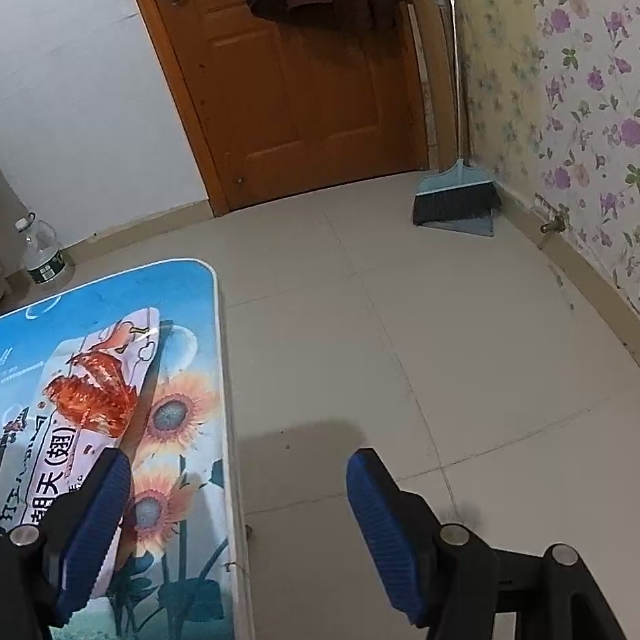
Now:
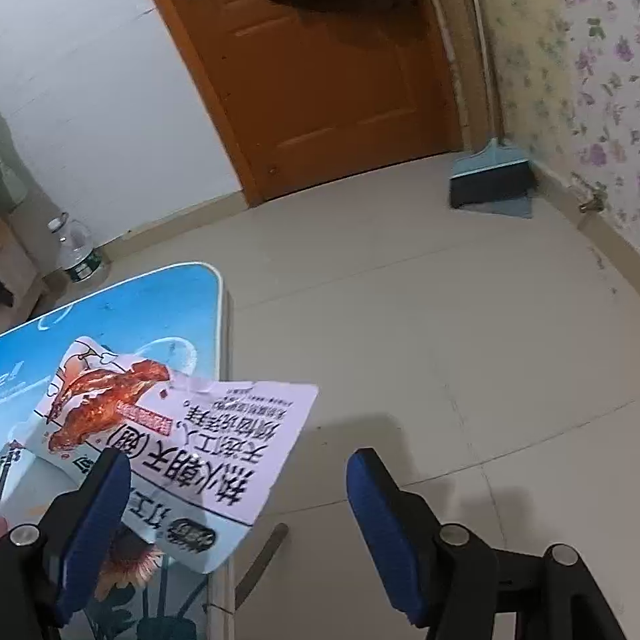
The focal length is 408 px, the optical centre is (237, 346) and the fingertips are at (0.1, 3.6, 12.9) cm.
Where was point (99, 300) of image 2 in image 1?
[91, 291]
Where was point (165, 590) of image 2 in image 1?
[185, 554]
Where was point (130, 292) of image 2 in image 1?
[125, 283]
